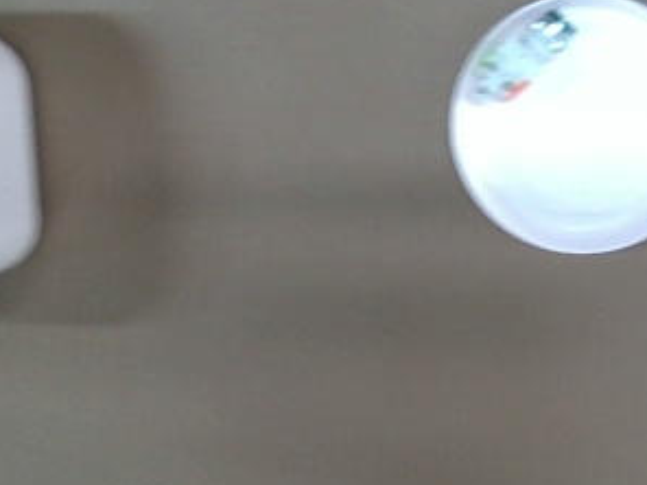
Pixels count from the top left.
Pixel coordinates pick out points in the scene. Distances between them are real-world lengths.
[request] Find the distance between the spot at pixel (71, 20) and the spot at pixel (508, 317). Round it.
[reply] 42 centimetres
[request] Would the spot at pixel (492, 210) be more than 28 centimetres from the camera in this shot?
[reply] yes
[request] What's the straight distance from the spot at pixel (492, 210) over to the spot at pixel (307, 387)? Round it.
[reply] 22 centimetres
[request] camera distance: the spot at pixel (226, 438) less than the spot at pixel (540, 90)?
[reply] no
